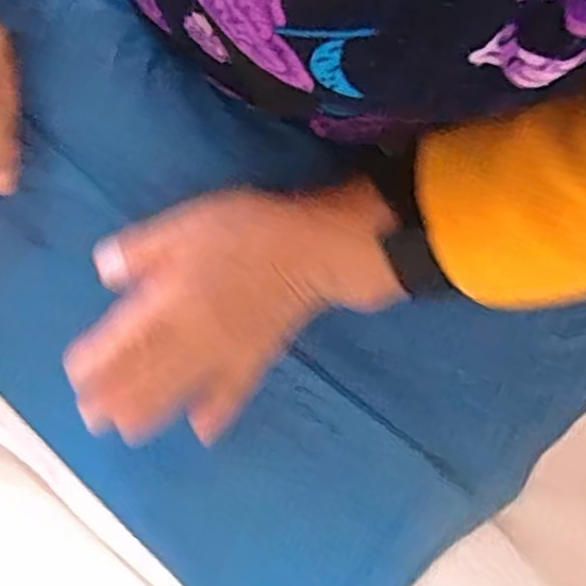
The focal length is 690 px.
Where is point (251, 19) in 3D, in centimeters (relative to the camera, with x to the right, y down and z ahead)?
(-1.3, -9.7, 23.7)

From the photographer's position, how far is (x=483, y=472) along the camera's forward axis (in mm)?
438

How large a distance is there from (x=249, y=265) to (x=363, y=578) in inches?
7.83

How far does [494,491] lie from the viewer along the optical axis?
43.8 cm

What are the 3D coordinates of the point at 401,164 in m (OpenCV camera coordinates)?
(0.055, -0.070, 0.381)

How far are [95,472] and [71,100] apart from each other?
0.225 m

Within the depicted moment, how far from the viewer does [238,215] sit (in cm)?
34.4

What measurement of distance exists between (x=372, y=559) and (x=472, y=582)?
0.181 ft

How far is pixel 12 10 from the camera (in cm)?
35.8

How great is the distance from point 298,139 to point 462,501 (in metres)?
0.211

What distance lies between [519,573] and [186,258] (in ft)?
0.843

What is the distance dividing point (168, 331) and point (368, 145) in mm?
145

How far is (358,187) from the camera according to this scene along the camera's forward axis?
33.3 centimetres

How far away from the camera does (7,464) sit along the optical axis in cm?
42.2

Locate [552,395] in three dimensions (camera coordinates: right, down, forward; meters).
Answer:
(0.134, 0.048, 0.442)

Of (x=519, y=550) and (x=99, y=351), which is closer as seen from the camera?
(x=99, y=351)

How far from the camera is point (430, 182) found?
1.041 ft

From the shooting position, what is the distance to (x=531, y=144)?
29.8 centimetres

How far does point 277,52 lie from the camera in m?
0.246
